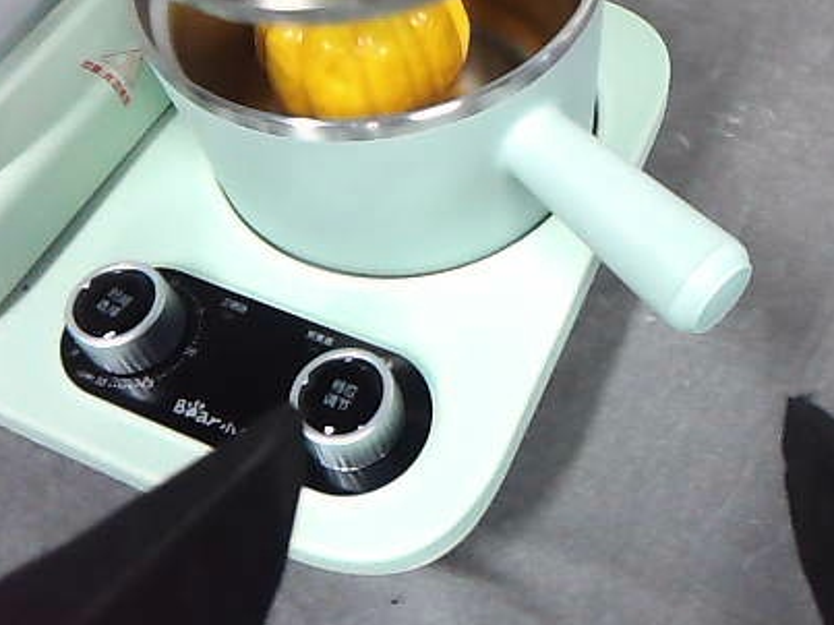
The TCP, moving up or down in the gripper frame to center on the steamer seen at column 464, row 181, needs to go 0.027 m down.
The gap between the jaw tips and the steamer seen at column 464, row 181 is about 0.180 m.
